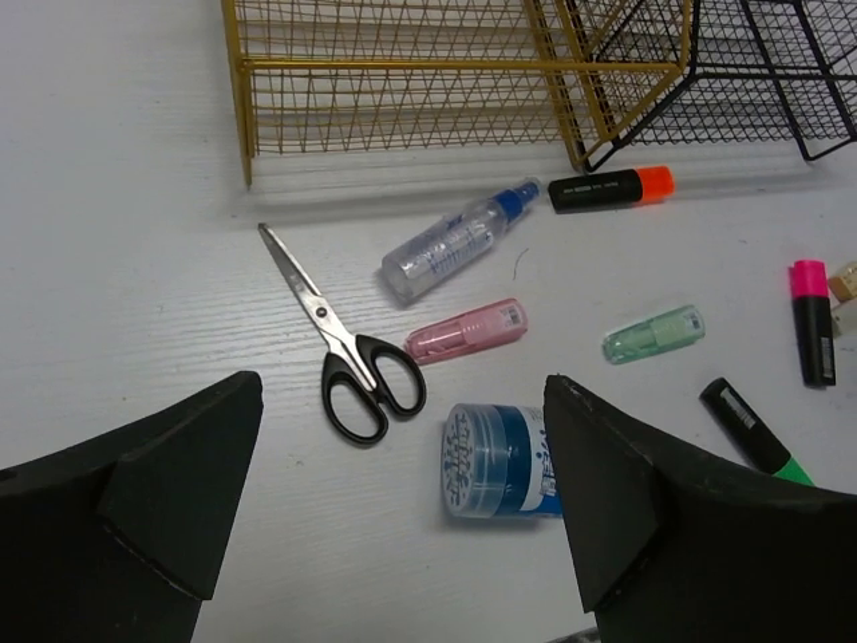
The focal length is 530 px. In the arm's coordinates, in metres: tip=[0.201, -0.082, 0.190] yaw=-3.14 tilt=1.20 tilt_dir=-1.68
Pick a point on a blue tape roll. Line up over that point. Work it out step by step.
Blue tape roll: pixel (496, 462)
Spot straight below the gripper: (327, 438)
Offset right in the image ≈ 0.081 m
Offset up in the image ≈ -0.015 m
Image right, in the arm's axes = (cos(yaw), sin(yaw)) = (cos(-3.14), sin(-3.14)) = (-1.000, -0.002)
Image up, in the arm's axes = (-sin(yaw), cos(yaw)) = (0.002, -1.000)
Move = offset right × image right + offset up × image up = 0.081 × (-1.000, -0.002) + (-0.015) × (0.002, -1.000) = (-0.081, 0.015) m
Target = tip + move = (0.201, -0.082) + (-0.081, 0.015) = (0.120, -0.067) m
Distance to move = √((-0.081)² + 0.015²) = 0.082 m
Lined up before moving (within 0.02 m)? 0.082 ≥ 0.02, so no
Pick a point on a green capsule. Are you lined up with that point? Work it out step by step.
Green capsule: pixel (652, 334)
Spot straight below the gripper: (327, 438)
Offset right in the image ≈ 0.228 m
Offset up in the image ≈ 0.080 m
Image right, in the arm's axes = (cos(yaw), sin(yaw)) = (cos(-3.14), sin(-3.14)) = (-1.000, -0.002)
Image up, in the arm's axes = (-sin(yaw), cos(yaw)) = (0.002, -1.000)
Move = offset right × image right + offset up × image up = 0.228 × (-1.000, -0.002) + 0.080 × (0.002, -1.000) = (-0.228, -0.080) m
Target = tip + move = (0.201, -0.082) + (-0.228, -0.080) = (-0.027, -0.162) m
Distance to move = √((-0.228)² + (-0.080)²) = 0.242 m
Lined up (within 0.02 m)? 0.242 ≥ 0.02, so no
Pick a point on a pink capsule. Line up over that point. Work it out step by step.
Pink capsule: pixel (468, 331)
Spot straight below the gripper: (327, 438)
Offset right in the image ≈ 0.086 m
Offset up in the image ≈ 0.071 m
Image right, in the arm's axes = (cos(yaw), sin(yaw)) = (cos(-3.14), sin(-3.14)) = (-1.000, -0.002)
Image up, in the arm's axes = (-sin(yaw), cos(yaw)) = (0.002, -1.000)
Move = offset right × image right + offset up × image up = 0.086 × (-1.000, -0.002) + 0.071 × (0.002, -1.000) = (-0.086, -0.071) m
Target = tip + move = (0.201, -0.082) + (-0.086, -0.071) = (0.115, -0.153) m
Distance to move = √((-0.086)² + (-0.071)²) = 0.112 m
Lined up before moving (within 0.02 m)? 0.112 ≥ 0.02, so no
